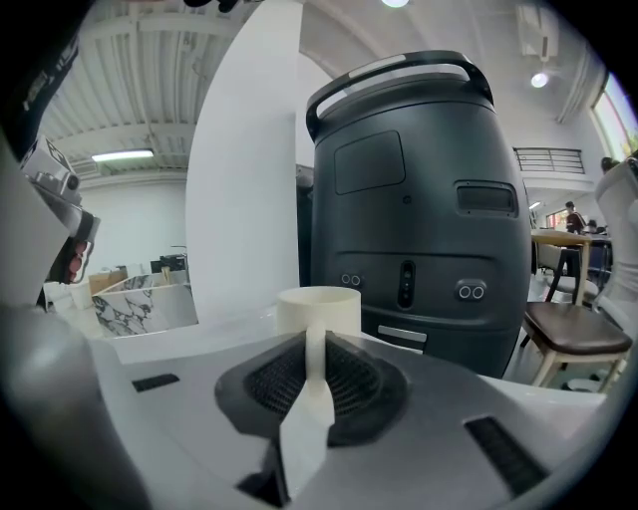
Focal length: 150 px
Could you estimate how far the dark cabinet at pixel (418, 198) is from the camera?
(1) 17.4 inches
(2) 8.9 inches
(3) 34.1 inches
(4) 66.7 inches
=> 2
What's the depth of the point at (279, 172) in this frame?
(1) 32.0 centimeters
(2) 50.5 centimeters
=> 1
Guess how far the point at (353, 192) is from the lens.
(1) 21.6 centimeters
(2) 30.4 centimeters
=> 2
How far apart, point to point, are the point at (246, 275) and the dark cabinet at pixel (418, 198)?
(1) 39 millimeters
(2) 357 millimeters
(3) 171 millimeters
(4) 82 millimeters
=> 2
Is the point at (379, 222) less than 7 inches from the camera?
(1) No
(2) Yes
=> 1
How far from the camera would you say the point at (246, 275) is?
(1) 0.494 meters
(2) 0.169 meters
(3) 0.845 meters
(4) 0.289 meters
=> 4
